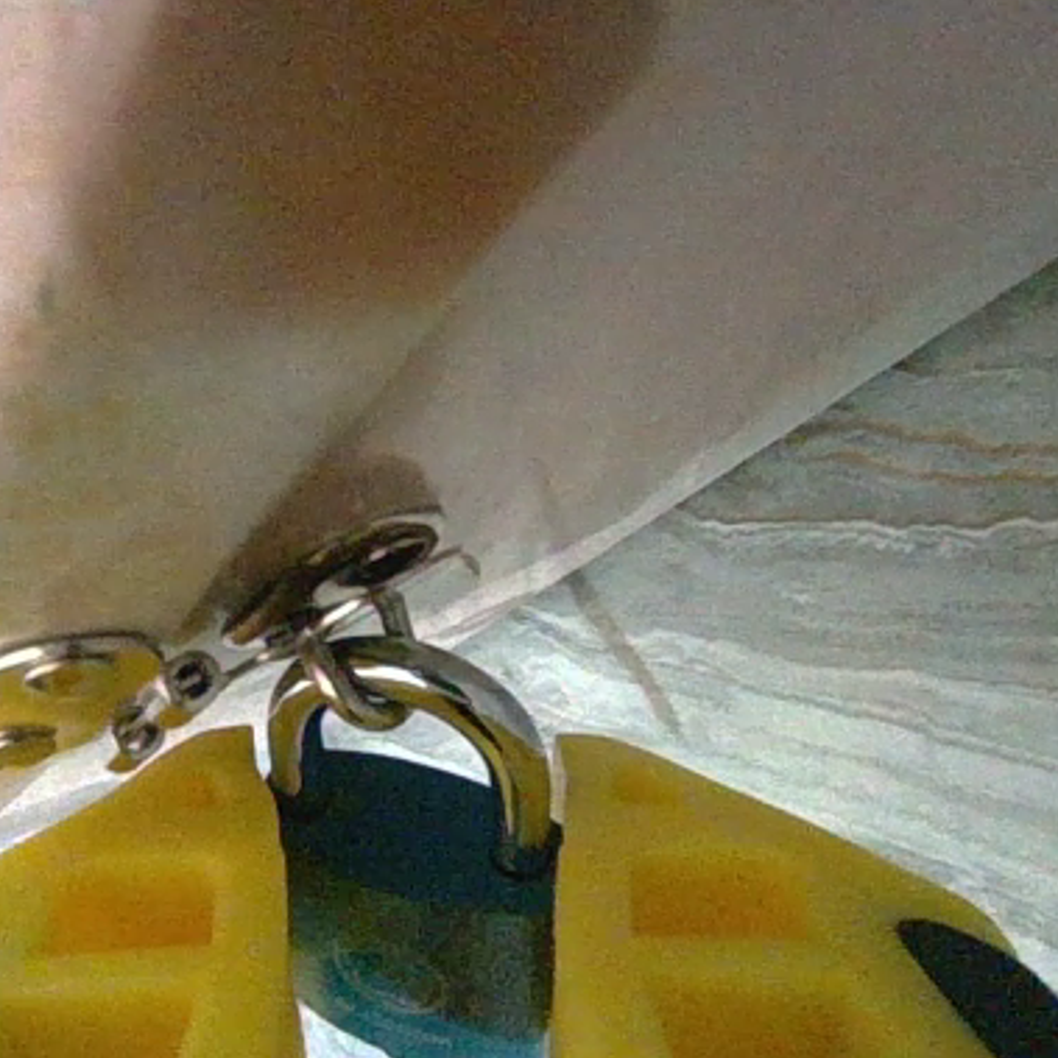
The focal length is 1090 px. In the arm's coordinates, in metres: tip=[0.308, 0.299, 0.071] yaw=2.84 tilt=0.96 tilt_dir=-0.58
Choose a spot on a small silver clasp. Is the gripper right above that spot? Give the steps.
Small silver clasp: at (325, 609)
Going straight down, the gripper lands at: (792, 638)
Error right in the image ≈ -0.007 m
Error up in the image ≈ 0.017 m
Image right, in the arm's axes = (cos(yaw), sin(yaw)) = (cos(2.84), sin(2.84)) = (-0.955, 0.297)
Image up, in the arm's axes = (-sin(yaw), cos(yaw)) = (-0.297, -0.955)
Move = error right × image right + error up × image up = -0.007 × (-0.955, 0.297) + 0.017 × (-0.297, -0.955) = (0.002, -0.018) m
Target = tip + move = (0.308, 0.299) + (0.002, -0.018) = (0.310, 0.281) m
Length of the move = √(0.002² + (-0.018)²) = 0.018 m
Lined up (within 0.02 m)? 0.018 < 0.02, so yes
